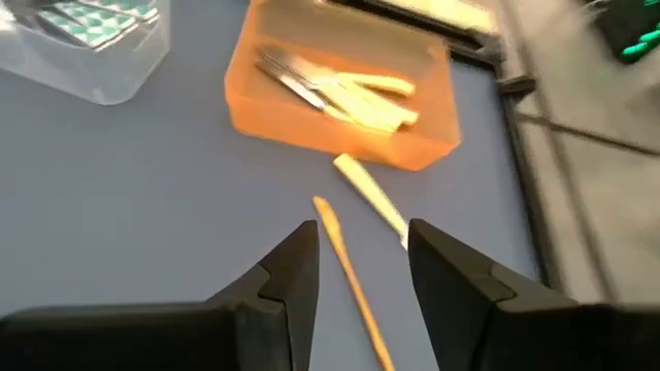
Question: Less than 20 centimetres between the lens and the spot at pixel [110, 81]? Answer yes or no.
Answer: no

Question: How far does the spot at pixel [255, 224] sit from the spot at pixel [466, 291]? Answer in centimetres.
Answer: Around 28.2 centimetres.

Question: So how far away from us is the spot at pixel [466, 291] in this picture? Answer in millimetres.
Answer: It's about 66 millimetres away.

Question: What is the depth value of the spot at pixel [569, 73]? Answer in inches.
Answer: Somewhere near 94.9 inches.

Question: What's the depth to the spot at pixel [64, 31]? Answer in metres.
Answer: Depth: 0.279 metres.

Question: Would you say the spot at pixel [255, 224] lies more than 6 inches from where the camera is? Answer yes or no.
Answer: yes

